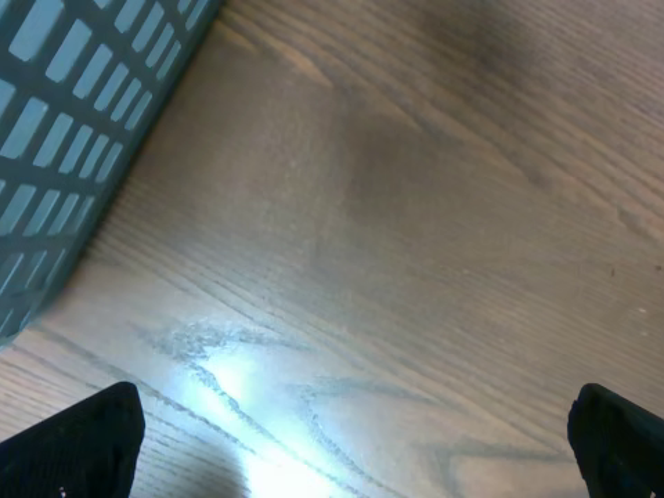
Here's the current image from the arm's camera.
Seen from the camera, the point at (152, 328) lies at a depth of 13.2in.
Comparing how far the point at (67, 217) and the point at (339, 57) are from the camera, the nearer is the point at (67, 217).
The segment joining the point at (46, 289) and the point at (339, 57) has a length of 10.3in.
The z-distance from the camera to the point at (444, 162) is 13.3in.
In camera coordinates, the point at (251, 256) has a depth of 13.2in.
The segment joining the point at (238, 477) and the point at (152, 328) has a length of 5.0in.
